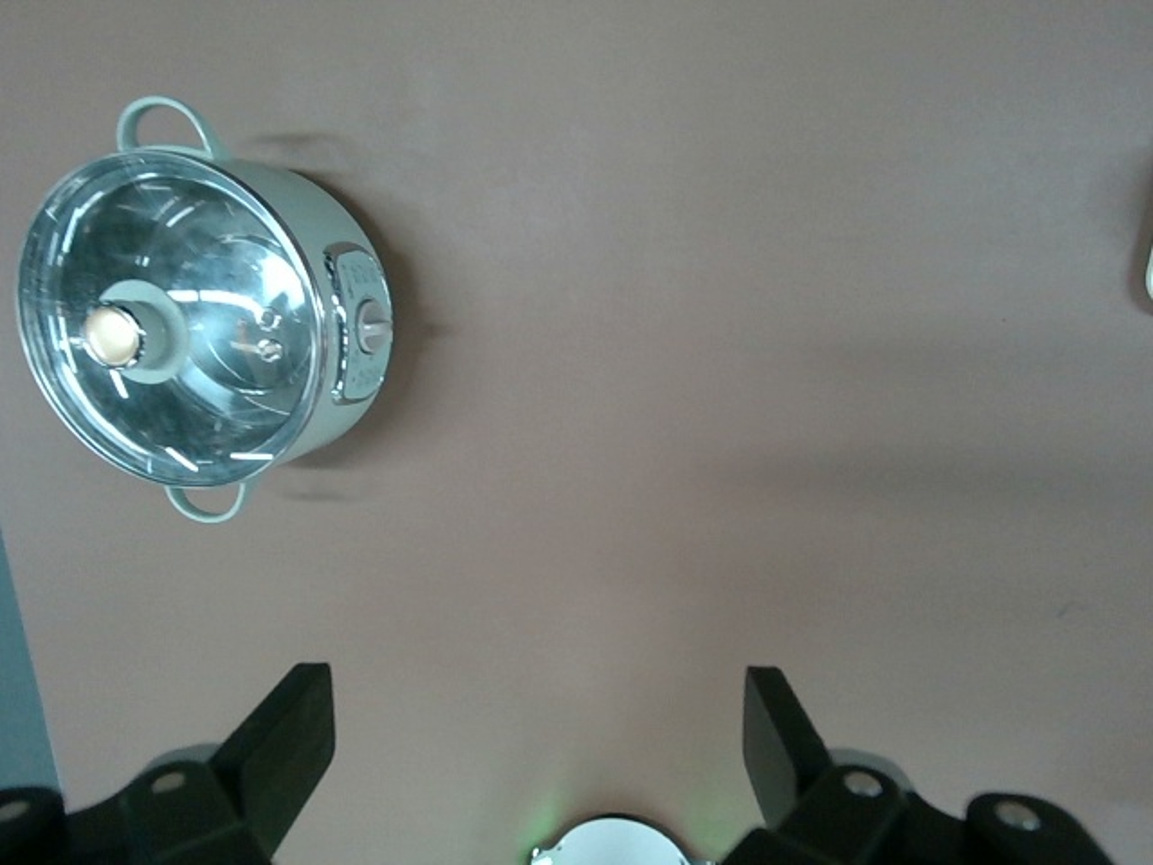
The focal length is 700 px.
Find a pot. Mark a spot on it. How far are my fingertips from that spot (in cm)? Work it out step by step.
Where the fingertips would meet: pixel (538, 704), depth ≈ 16.4 cm
Pot: pixel (206, 307), depth ≈ 55.9 cm
Ahead = object depth − fingertip depth = 55.9 − 16.4 = 39.5 cm
Right of the fingertips ≈ -29.3 cm
Down from the fingertips ≈ -16.9 cm
Straight-line distance = √(ahead² + right² + down²) = √(39.5² + (-29.3)² + (-16.9)²) = 52.0 cm
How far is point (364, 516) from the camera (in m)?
0.662
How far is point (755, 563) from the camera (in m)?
0.617
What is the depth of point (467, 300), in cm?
59.7
